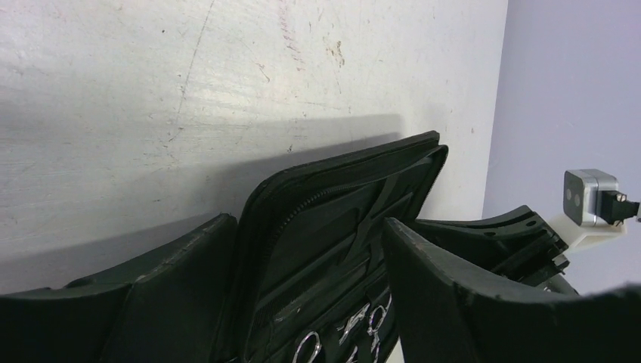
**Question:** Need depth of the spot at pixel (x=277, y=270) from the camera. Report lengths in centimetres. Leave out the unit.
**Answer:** 16.3

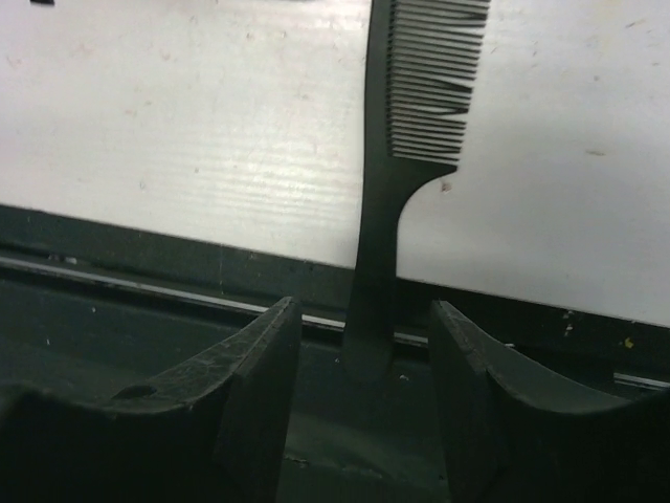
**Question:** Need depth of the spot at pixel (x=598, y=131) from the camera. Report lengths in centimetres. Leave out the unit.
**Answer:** 13.9

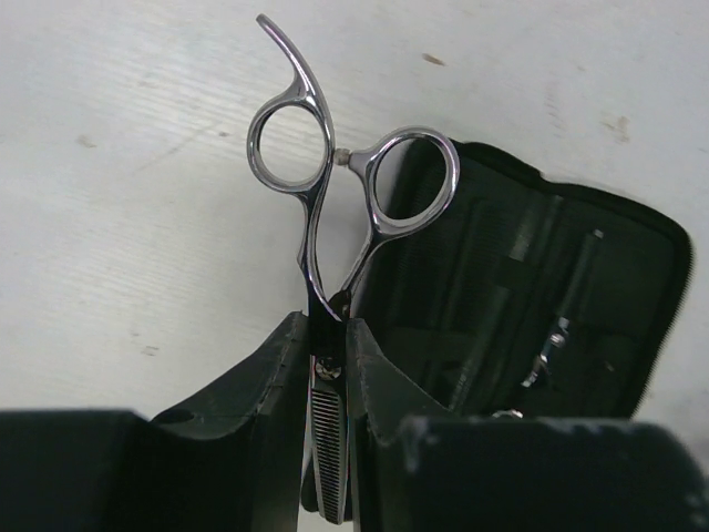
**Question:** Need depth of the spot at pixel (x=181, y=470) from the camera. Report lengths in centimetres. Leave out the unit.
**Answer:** 4.5

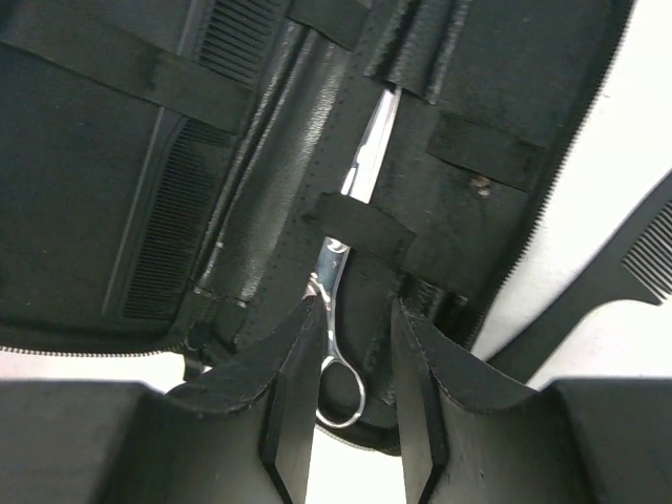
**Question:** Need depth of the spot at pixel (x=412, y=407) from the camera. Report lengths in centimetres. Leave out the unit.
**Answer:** 8.5

